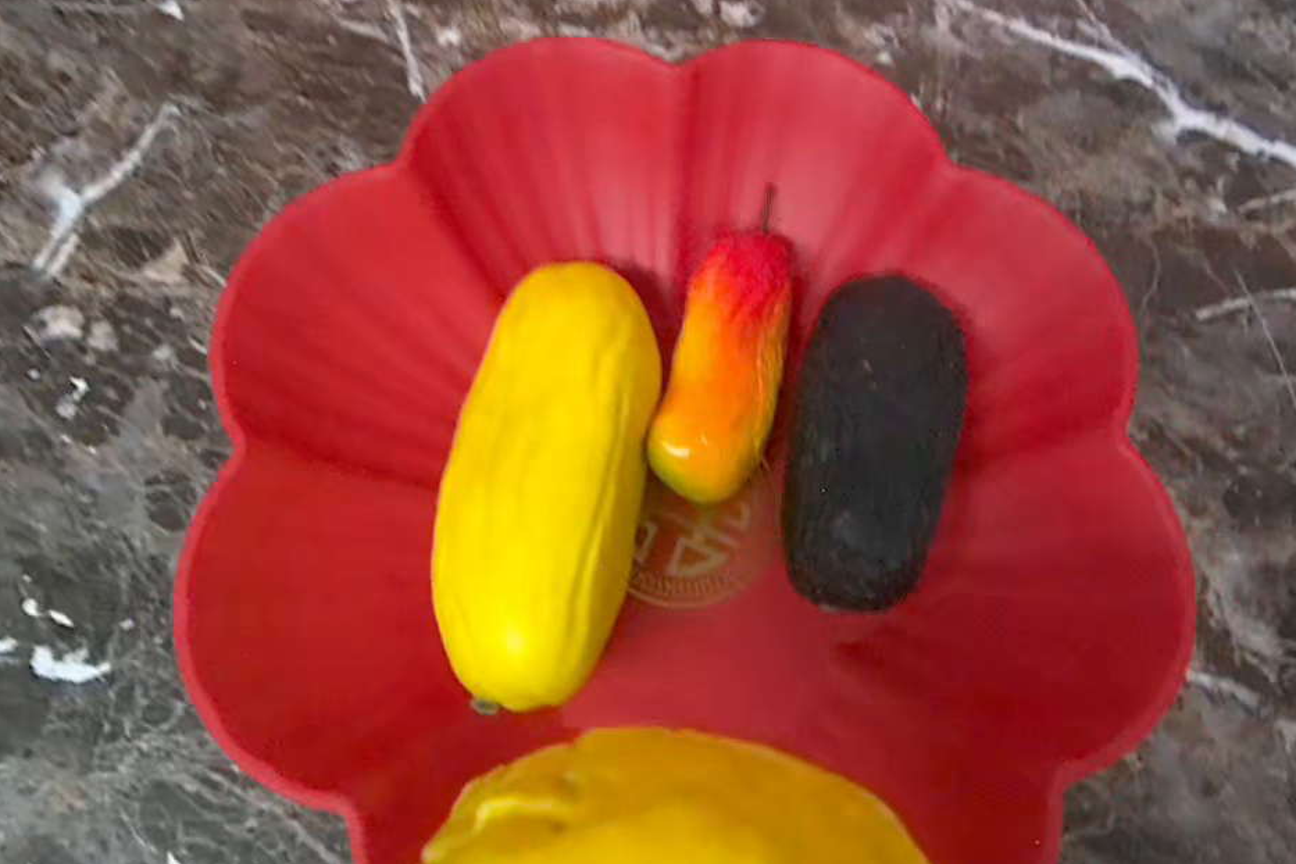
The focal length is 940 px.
> Is the part of the red fruit bowl at (x=973, y=696) lost if only the right half of the frame is kept?
no
> To approach the red fruit bowl at (x=973, y=696), should a gripper at the image's centre head left or right in the picture?
right
> To set a cup down right next to the black fruit at (x=879, y=395), which side of the image should it go on, right or left?
right
